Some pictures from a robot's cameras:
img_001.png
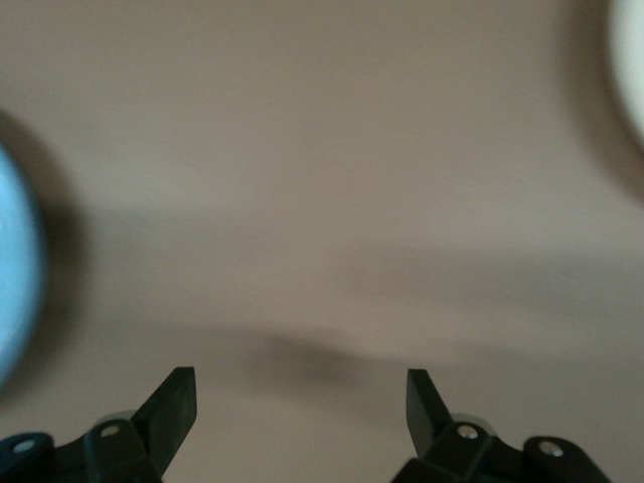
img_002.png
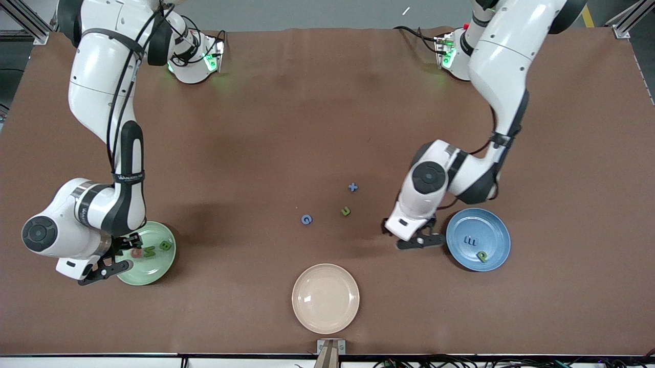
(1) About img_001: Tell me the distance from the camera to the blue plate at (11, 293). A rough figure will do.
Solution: 21cm
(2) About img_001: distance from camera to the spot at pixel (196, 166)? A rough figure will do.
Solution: 22cm
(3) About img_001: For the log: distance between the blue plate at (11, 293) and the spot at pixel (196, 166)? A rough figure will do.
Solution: 12cm
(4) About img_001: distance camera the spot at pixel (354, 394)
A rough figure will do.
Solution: 22cm
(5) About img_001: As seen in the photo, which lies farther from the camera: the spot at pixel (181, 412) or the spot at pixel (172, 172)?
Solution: the spot at pixel (172, 172)
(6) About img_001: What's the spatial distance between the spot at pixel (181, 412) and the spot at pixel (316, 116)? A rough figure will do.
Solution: 16cm
